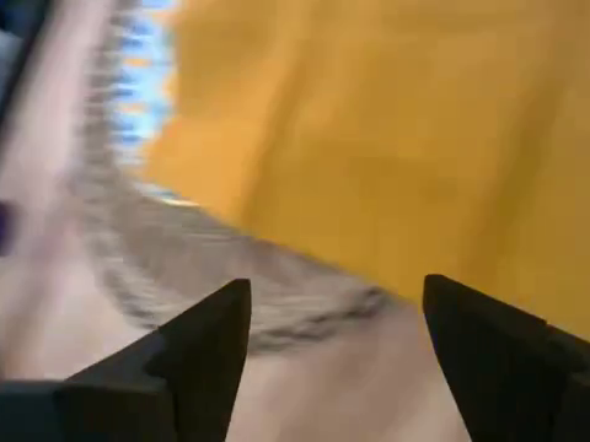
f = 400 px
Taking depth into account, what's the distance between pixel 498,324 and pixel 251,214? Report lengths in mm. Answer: Roughly 161 millimeters.
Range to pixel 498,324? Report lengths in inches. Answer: I'd say 2.9 inches.
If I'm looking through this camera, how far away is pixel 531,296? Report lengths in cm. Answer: Approximately 14.9 centimeters.
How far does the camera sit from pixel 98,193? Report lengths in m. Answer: 0.343 meters, roughly.
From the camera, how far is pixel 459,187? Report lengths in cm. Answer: I'd say 17.0 centimeters.
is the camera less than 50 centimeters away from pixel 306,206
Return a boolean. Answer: True
